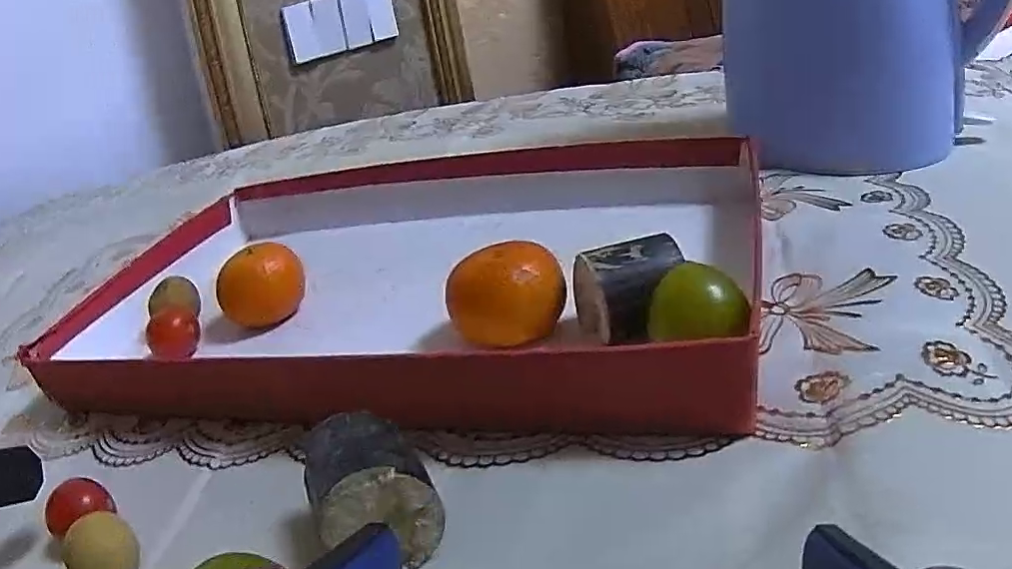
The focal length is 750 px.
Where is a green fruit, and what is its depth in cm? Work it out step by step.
Location: (697, 299)
Edges: (651, 301), (747, 301)
Size in the image = 747 − 651 = 96 px
Physical size ≈ 3.0 cm
Depth = focal length × physical size / size in the image = 750 × 3.0 / 96 = 23.4 cm
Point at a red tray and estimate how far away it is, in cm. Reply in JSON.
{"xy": [381, 236], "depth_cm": 39.1}
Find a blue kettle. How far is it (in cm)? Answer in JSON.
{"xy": [847, 42], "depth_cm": 36.7}
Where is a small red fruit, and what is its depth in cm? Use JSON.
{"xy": [81, 497], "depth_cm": 19.9}
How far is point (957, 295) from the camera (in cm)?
26.4
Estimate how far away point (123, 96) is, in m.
0.879
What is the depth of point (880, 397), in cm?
21.9
